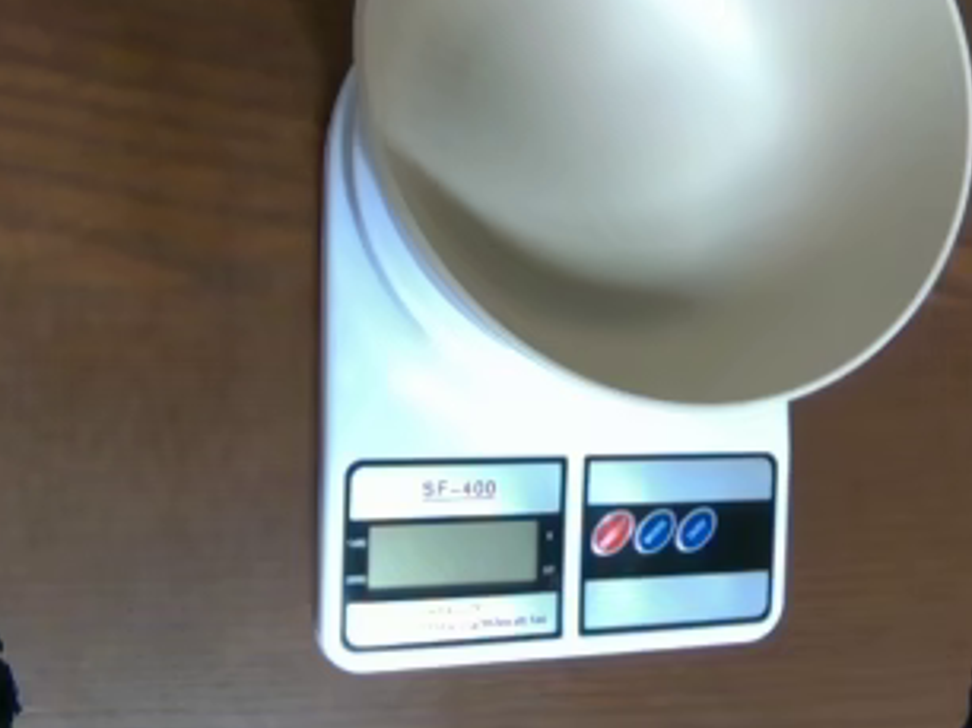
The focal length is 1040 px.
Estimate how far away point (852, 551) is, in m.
0.368
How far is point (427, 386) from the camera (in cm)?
30.4
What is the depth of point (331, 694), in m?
0.308
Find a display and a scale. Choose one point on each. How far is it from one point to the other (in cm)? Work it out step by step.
Display: at (430, 551), depth ≈ 30.4 cm
Scale: at (547, 507), depth ≈ 31.5 cm
Gap in the image plane ≈ 3.7 cm
Depth gap = 31.5 − 30.4 = 1.1 cm
Total distance = √(gap in the image plane² + depth gap²) = √(3.7² + 1.1²) = 3.9 cm
